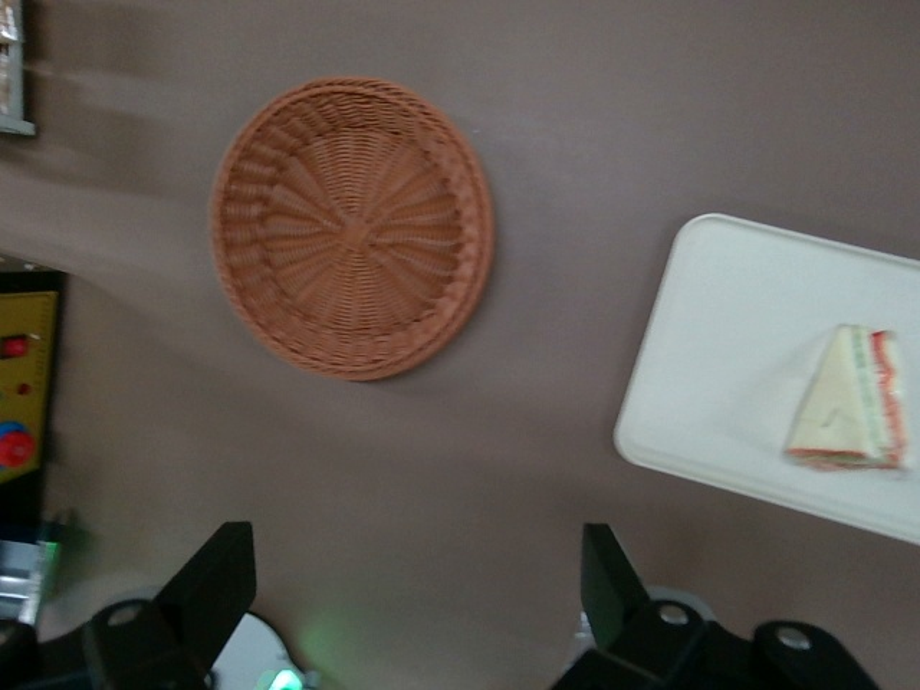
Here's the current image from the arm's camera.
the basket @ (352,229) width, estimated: 28.8 cm
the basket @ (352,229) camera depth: 58.8 cm
